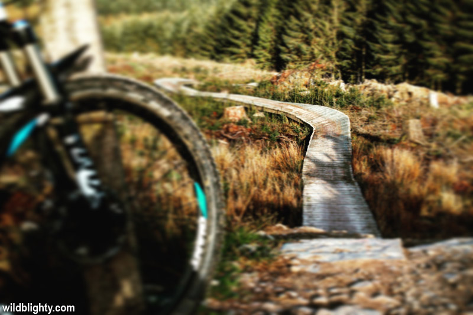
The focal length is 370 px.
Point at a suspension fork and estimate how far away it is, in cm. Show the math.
Position in the image: (68, 123)
Opposite edges: (18, 20), (98, 207)
Apparent size = sqrt((98 - 18)^2 + (207 - 20)^2) = 203 px
True size ≈ 53.0 cm
Distance = focal length * true size / apparent size = 370 * 53.0 / 203 = 96.6 cm
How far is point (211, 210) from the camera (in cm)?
118.0
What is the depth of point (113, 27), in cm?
114.2
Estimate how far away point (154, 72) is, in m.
1.400
